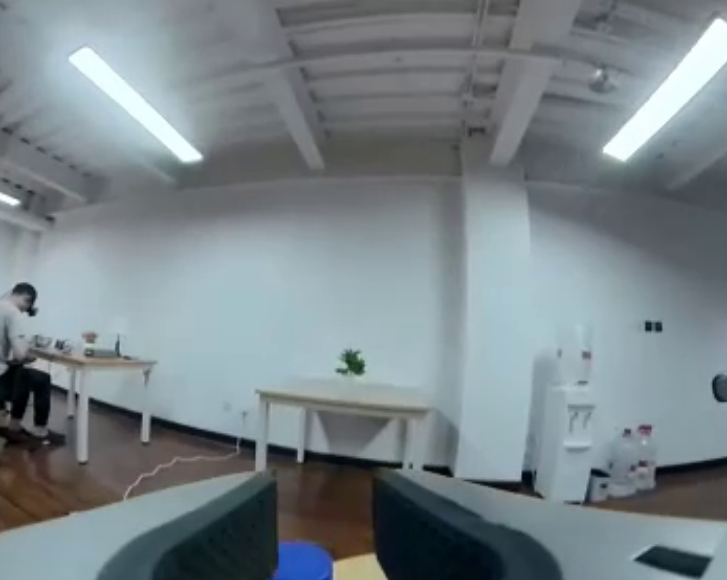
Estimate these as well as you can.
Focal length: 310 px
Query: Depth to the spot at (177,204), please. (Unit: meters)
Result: ~2.953 m
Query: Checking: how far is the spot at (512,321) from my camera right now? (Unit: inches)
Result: ~90.7 in
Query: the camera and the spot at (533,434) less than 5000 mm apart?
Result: yep
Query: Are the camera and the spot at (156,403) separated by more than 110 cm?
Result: yep
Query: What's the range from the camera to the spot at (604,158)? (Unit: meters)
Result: ~2.360 m
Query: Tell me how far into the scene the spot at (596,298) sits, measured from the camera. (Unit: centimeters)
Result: ~240.9 cm
